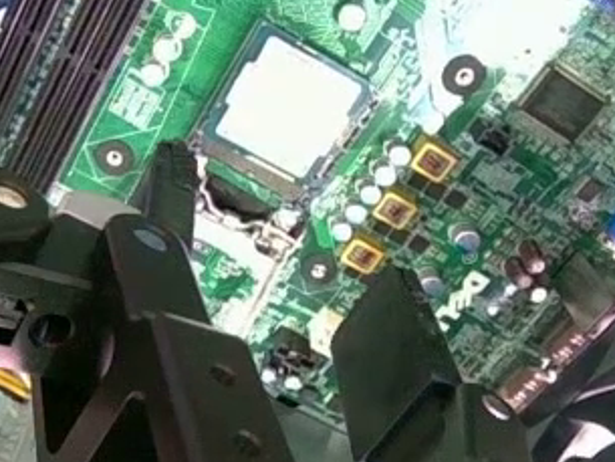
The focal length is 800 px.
Input: How distant is the cpu at (283, 101) from point (35, 39) (cm)? Round it. Use a full sentence.
Output: A straight line from point (35, 39) to the cpu at (283, 101) would be 7 centimeters long.
Input: What's the depth of point (472, 45) in this frame (cm)? Round it. Tell me briefly.
Output: The camera is separated from point (472, 45) by 24 centimeters.
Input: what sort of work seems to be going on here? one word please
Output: electronics
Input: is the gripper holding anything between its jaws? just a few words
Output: no, the jaws are open
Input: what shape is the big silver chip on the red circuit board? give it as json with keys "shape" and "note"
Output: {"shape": "roughly square", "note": "the circuit board is green, not red"}
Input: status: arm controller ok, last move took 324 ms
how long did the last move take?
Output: the last move took 324 ms.
